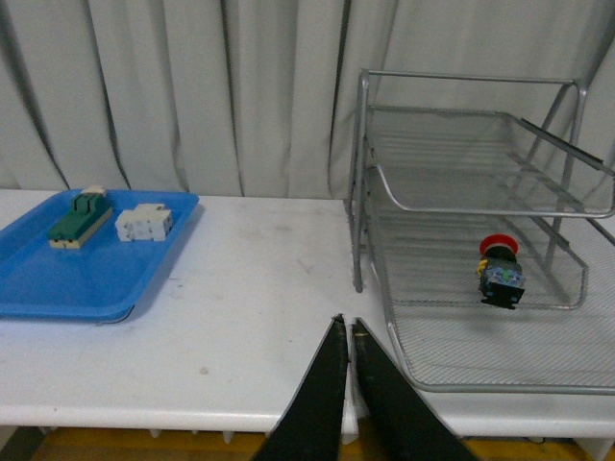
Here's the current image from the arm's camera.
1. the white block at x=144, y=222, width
8 centimeters.
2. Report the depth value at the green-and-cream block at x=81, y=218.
61 centimeters.
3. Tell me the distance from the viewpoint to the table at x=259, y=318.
47 centimeters.
